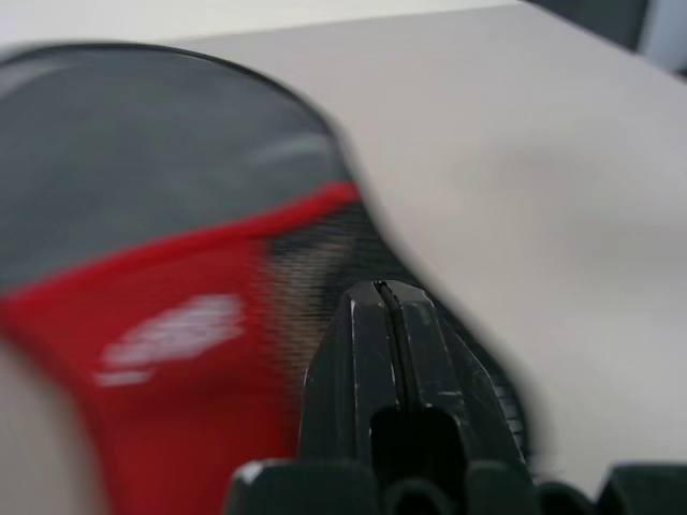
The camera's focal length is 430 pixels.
> Depth of the spot at pixel [39, 298] from the viewer, in centimeters? Answer in JSON.
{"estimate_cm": 14.8}
> Which is further into the scene, the spot at pixel [13, 365] or the spot at pixel [453, 359]? Answer in JSON.
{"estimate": "spot at pixel [13, 365]"}
> From where this photo was taken, how far away is the spot at pixel [14, 319], in centimeters? Answer in JSON.
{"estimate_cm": 14.3}
> I need to know: is the spot at pixel [130, 256] nearer the camera than the spot at pixel [53, 365] is? Answer in JSON.
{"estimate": false}
> I want to know how far the spot at pixel [13, 365] is from the spot at pixel [39, 298]. (Unit: centimeters) Answer in JSON.
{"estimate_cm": 2.4}
